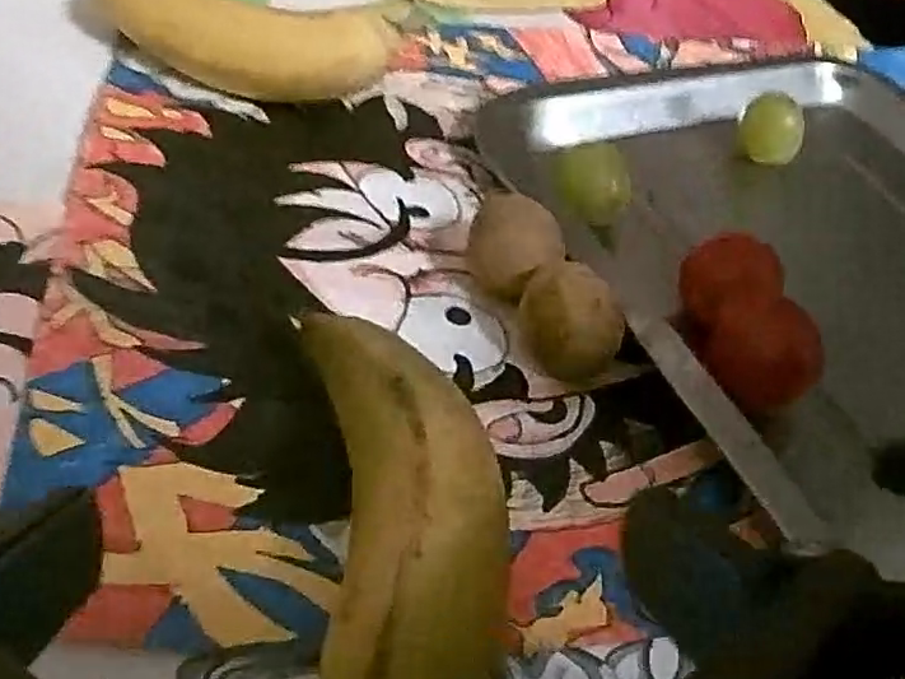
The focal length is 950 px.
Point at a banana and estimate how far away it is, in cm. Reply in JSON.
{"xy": [419, 621], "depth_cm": 14.5}
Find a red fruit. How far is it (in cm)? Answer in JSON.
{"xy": [731, 264], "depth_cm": 24.0}
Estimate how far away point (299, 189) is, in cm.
28.3
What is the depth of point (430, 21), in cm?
38.4
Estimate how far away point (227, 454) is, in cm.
20.2
